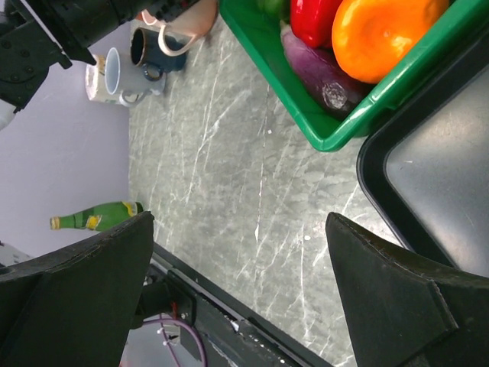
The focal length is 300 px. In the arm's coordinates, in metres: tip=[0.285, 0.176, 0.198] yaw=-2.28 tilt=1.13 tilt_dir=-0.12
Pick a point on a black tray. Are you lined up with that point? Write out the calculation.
Black tray: pixel (423, 166)
Going straight down, the gripper lands at: (403, 199)
Gap right in the image ≈ 0.016 m
Gap up in the image ≈ 0.029 m
Image right, in the arm's axes = (cos(yaw), sin(yaw)) = (cos(-2.28), sin(-2.28)) = (-0.651, -0.759)
Image up, in the arm's axes = (-sin(yaw), cos(yaw)) = (0.759, -0.651)
Move = gap right × image right + gap up × image up = 0.016 × (-0.651, -0.759) + 0.029 × (0.759, -0.651) = (0.012, -0.031) m
Target = tip + move = (0.285, 0.176) + (0.012, -0.031) = (0.297, 0.145) m
Length of the move = √(0.012² + (-0.031)²) = 0.033 m
Lined up (within 0.02 m)? 0.033 ≥ 0.02, so no
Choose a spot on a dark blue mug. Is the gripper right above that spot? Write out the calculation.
Dark blue mug: pixel (148, 56)
Going straight down, the gripper lands at: (403, 199)
Gap right in the image ≈ -0.378 m
Gap up in the image ≈ 0.217 m
Image right, in the arm's axes = (cos(yaw), sin(yaw)) = (cos(-2.28), sin(-2.28)) = (-0.651, -0.759)
Image up, in the arm's axes = (-sin(yaw), cos(yaw)) = (0.759, -0.651)
Move = gap right × image right + gap up × image up = -0.378 × (-0.651, -0.759) + 0.217 × (0.759, -0.651) = (0.411, 0.146) m
Target = tip + move = (0.285, 0.176) + (0.411, 0.146) = (0.696, 0.322) m
Length of the move = √(0.411² + 0.146²) = 0.436 m
Lined up (within 0.02 m)? 0.436 ≥ 0.02, so no
